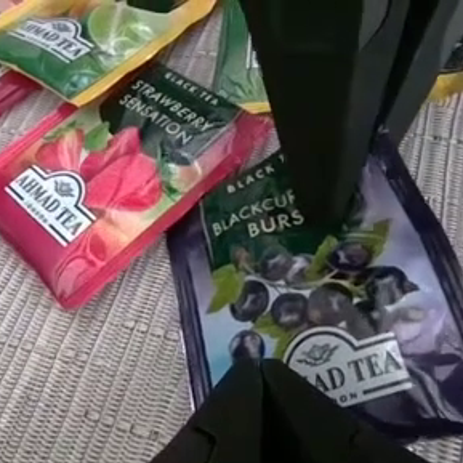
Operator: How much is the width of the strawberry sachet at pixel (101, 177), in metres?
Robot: Approx. 0.074 metres.
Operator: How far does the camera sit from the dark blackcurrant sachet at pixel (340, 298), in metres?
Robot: Approx. 0.103 metres.
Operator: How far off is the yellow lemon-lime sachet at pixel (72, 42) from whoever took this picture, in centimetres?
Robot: Approx. 17.4 centimetres.
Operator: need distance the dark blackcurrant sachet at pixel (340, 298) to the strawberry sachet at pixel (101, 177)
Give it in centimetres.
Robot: Approx. 8.1 centimetres.
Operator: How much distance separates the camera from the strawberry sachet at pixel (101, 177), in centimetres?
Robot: Approx. 14.9 centimetres.
